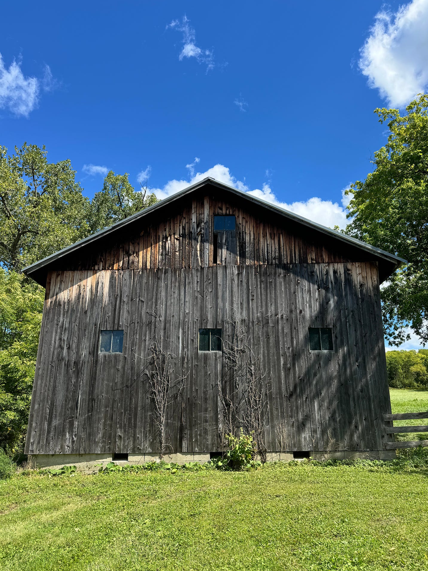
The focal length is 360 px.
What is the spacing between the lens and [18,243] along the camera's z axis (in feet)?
85.0

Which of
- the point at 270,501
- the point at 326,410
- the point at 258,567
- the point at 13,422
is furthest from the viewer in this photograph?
the point at 13,422

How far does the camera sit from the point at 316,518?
19.5ft

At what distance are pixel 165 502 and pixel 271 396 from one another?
421 centimetres

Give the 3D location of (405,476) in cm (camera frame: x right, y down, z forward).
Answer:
(442, 441, 826)

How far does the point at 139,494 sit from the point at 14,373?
40.1 ft

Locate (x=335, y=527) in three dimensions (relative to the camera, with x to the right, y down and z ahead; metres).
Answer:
(1.90, 3.79, 5.60)

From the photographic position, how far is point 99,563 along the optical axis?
16.4 feet

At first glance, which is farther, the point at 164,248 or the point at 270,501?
the point at 164,248

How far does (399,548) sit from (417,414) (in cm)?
529

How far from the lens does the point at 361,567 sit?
4582 mm

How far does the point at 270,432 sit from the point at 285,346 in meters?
2.43

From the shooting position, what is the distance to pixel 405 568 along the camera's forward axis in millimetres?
4544

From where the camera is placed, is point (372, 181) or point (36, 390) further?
point (372, 181)

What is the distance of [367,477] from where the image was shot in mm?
8258

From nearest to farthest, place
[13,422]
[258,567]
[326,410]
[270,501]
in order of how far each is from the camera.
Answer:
[258,567]
[270,501]
[326,410]
[13,422]

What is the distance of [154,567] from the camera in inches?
190

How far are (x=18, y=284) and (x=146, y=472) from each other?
49.5 ft

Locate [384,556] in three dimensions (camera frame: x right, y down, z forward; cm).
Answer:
(228, 362, 477)

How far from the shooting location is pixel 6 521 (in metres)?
6.72

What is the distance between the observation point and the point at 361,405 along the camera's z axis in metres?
9.95

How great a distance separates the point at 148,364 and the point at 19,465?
5.36 metres

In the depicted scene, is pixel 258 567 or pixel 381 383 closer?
pixel 258 567
